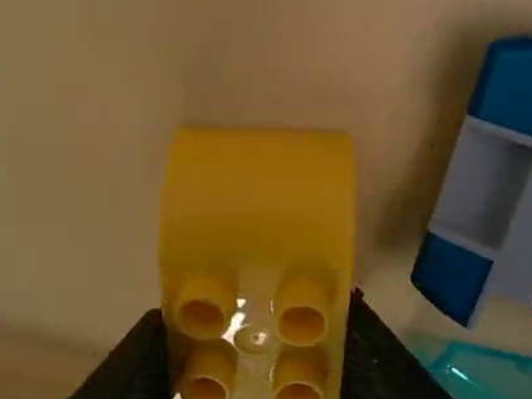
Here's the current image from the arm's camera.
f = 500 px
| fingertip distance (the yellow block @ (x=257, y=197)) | 2.9 cm |
